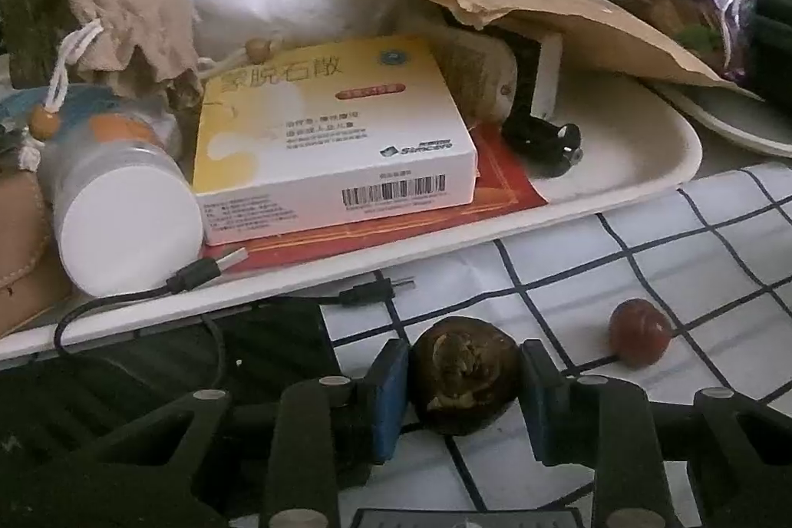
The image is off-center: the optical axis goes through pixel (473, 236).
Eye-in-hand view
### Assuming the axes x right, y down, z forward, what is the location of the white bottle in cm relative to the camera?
[-11.2, -0.1, 16.2]

